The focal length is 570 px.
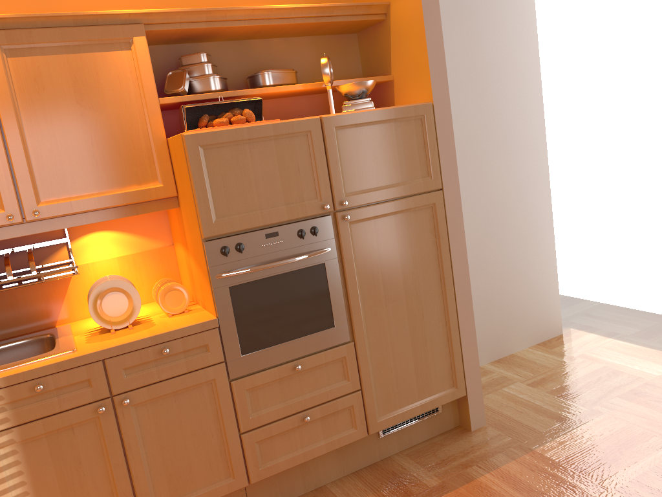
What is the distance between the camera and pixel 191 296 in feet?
8.87

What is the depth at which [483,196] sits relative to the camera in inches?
145

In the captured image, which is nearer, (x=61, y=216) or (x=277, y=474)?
(x=61, y=216)

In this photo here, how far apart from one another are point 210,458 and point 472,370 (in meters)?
1.39

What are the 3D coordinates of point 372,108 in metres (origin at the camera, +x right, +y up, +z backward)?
(0.19, 0.64, -2.60)

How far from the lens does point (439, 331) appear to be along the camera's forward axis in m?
2.86

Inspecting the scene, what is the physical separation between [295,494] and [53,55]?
2.14 m

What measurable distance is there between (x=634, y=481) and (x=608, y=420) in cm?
52

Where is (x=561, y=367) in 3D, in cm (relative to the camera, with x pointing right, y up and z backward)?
(145, -74, -359)

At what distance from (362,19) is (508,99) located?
1.32 metres

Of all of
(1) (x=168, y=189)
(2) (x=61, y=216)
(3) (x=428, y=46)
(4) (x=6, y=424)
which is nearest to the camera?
(4) (x=6, y=424)

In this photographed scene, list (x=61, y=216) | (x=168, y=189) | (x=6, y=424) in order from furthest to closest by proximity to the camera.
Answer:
(x=168, y=189) > (x=61, y=216) > (x=6, y=424)

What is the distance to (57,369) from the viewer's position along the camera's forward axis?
2066 millimetres

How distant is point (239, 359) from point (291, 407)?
13.2 inches

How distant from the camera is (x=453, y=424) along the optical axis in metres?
3.06

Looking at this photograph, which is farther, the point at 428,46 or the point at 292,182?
the point at 428,46

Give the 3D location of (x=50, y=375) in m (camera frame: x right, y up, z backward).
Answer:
(-1.01, -0.46, -2.06)

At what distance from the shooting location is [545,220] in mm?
3944

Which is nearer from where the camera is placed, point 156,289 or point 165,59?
point 156,289

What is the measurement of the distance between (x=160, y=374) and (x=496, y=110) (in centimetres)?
262

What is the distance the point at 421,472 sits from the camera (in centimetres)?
271

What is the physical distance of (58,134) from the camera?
7.38ft

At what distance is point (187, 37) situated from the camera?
2.63 metres
